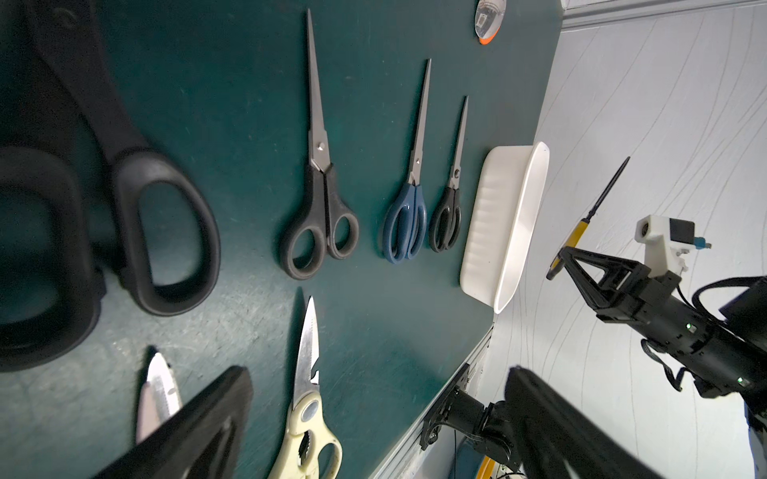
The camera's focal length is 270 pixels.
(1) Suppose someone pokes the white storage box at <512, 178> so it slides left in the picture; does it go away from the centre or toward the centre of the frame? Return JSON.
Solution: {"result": "toward the centre"}
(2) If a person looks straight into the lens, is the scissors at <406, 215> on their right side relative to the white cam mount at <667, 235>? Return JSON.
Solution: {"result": "yes"}
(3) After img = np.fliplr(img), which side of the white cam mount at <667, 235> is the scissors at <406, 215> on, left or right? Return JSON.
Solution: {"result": "right"}
